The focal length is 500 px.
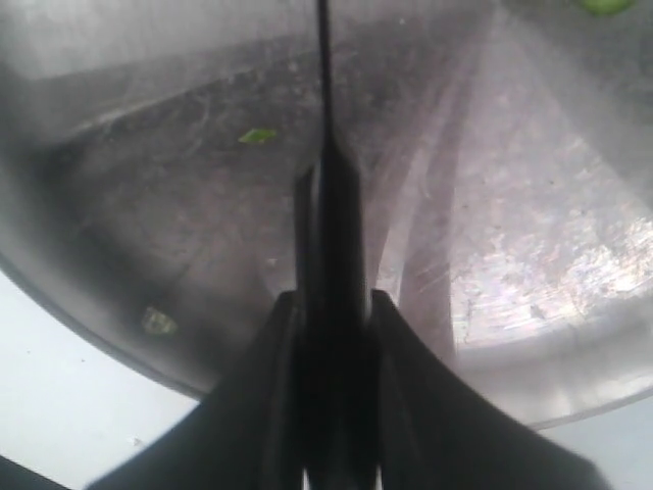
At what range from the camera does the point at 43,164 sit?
120 millimetres

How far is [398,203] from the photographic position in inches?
5.12

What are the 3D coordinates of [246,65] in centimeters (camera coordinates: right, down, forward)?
(-1.8, -3.5, 11.3)

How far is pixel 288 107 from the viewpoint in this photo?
0.117m

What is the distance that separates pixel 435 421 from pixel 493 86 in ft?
0.263

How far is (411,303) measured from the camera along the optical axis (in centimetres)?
14.5

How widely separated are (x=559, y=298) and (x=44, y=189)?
5.55 inches

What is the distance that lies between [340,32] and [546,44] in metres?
0.047

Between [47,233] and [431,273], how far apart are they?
10.1 cm

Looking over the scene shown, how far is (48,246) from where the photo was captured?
0.129 meters

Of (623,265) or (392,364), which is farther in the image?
(623,265)

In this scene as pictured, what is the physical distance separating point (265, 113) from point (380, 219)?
0.132ft

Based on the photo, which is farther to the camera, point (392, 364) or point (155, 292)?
point (155, 292)

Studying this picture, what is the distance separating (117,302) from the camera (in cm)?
13.8

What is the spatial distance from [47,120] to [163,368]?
0.247 ft

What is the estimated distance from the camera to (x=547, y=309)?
0.148m

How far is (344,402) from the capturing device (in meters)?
0.104

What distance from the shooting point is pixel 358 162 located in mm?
124

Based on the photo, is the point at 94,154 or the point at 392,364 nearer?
the point at 392,364

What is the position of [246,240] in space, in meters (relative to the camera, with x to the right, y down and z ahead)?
(-0.021, 0.005, 0.132)

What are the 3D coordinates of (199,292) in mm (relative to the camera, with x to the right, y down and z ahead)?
(-35, 19, 139)
